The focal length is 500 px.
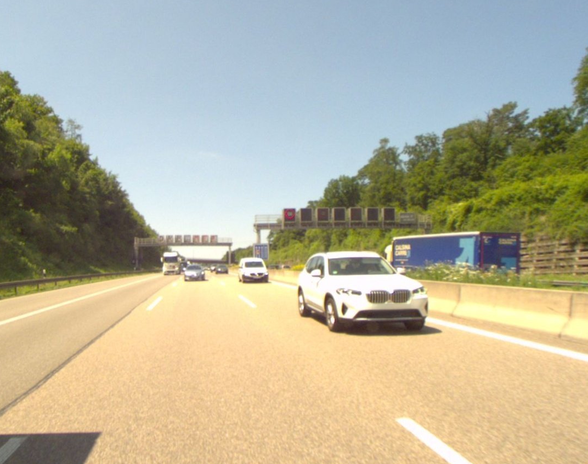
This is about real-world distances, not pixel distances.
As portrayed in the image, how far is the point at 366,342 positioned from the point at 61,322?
8.65 m

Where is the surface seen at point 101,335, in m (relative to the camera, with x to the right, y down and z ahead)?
(-4.46, 2.35, 10.58)

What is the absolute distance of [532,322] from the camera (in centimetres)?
1063

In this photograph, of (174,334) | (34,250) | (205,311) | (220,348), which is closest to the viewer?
(220,348)

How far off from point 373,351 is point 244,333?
3.19 metres

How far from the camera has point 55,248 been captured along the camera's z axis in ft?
173

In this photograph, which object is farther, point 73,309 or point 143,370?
point 73,309

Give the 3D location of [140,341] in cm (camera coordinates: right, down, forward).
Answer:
(-330, 229, 993)

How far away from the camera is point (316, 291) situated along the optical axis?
11.8 meters

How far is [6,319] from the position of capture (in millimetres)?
13806

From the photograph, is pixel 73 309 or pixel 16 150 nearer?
pixel 73 309

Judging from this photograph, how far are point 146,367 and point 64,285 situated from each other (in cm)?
2931

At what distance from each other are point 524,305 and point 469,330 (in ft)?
3.96

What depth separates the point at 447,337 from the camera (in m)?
10.5

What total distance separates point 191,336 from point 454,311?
661 centimetres

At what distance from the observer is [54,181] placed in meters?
60.8

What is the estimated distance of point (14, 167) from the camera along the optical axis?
183ft

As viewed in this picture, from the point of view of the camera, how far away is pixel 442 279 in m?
16.0

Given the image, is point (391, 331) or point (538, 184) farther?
point (538, 184)

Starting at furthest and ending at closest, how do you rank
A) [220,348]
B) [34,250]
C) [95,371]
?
[34,250] > [220,348] > [95,371]

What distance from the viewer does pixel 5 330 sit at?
455 inches

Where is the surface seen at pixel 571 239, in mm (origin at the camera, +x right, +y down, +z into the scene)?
(20750, 761, 44785)

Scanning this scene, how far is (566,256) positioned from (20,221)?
2028 inches
